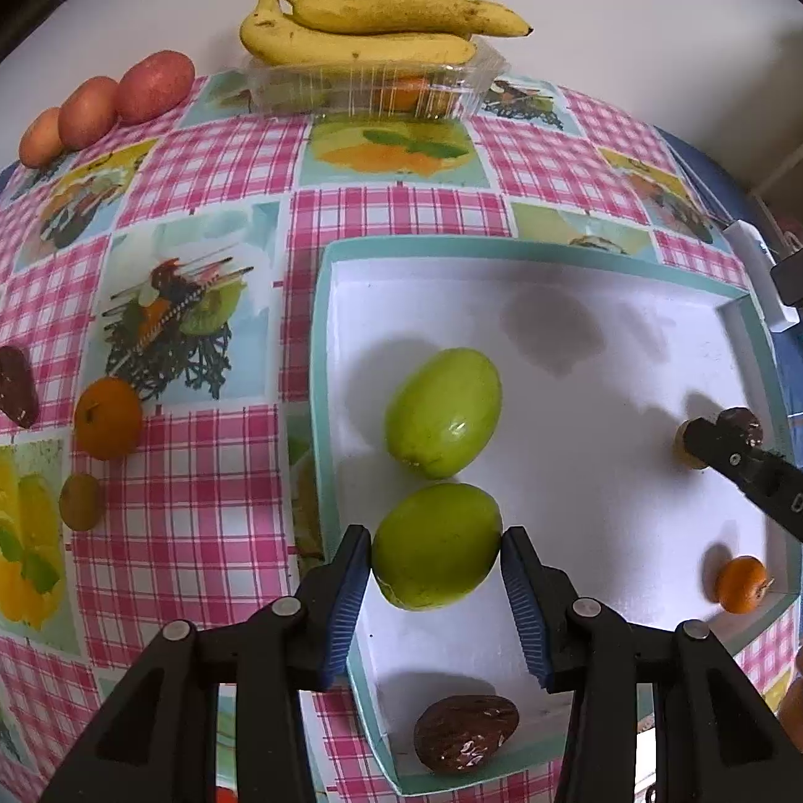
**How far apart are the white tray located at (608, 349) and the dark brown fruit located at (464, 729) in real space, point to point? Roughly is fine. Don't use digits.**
one hundred ninety-five millimetres

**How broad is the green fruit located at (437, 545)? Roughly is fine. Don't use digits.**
forty-three millimetres

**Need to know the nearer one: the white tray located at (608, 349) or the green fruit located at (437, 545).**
the green fruit

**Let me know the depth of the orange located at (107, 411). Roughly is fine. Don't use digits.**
one hundred thirteen millimetres

